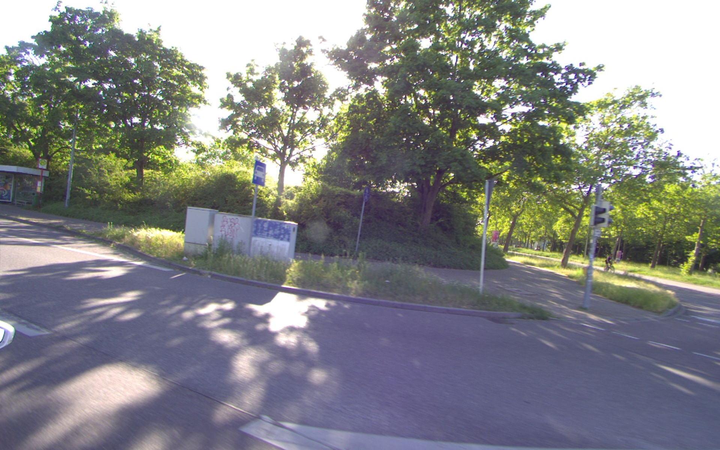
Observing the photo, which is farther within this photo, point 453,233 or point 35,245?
point 453,233

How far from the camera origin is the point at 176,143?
20965 millimetres

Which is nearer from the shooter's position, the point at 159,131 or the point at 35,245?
the point at 35,245

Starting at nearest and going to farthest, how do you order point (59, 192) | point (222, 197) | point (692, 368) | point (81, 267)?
point (692, 368)
point (81, 267)
point (222, 197)
point (59, 192)

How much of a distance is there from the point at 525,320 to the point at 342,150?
33.0 feet

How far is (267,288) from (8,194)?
28879 millimetres

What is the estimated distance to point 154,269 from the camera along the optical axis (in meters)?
8.68

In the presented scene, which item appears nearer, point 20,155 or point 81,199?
point 81,199

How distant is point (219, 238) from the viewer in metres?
10.3

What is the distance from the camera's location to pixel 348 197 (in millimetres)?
20499

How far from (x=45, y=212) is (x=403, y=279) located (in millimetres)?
23155

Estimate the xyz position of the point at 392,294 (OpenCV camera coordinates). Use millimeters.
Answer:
(713, 1321, 8553)

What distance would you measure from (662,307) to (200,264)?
555 inches

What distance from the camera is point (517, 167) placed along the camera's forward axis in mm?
14604

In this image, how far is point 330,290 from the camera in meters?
8.33

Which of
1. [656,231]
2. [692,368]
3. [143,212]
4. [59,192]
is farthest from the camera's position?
[656,231]

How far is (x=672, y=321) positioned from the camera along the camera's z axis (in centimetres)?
1063

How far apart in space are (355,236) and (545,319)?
8721 mm

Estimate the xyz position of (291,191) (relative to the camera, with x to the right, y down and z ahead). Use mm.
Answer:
(-4117, -2482, 21598)

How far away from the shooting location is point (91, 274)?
23.7 feet

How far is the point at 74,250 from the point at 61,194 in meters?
20.6

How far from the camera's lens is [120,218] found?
19375 millimetres

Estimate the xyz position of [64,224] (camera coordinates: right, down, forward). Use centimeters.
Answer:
(-1330, -48, 1656)
